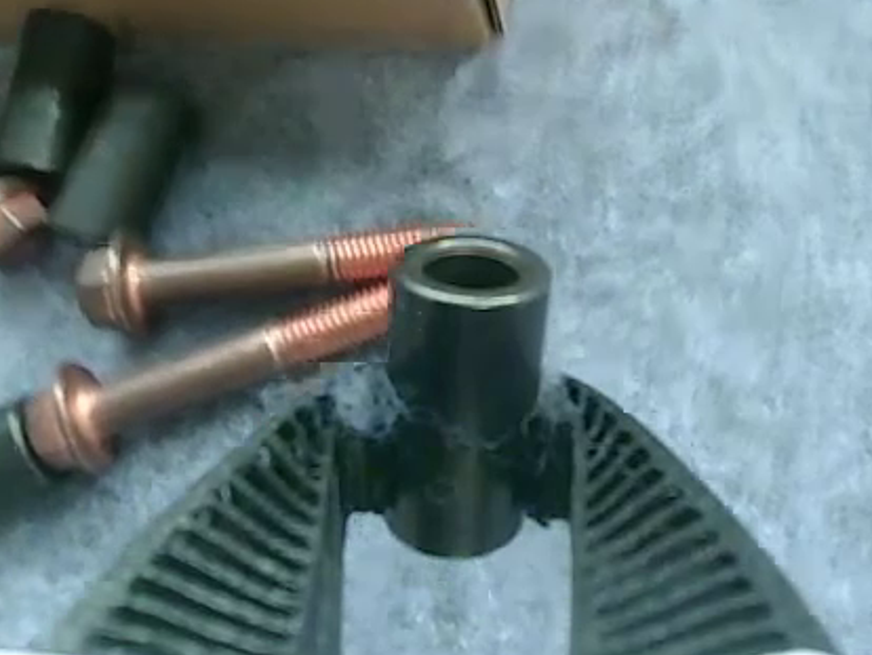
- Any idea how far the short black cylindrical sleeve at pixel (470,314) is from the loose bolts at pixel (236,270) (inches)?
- 3.6 in.
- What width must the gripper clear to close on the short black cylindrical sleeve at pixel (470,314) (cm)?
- 1.6 cm.
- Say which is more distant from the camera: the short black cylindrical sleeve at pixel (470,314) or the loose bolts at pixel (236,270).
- The loose bolts.
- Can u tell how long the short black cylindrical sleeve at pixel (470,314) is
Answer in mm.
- 38 mm.
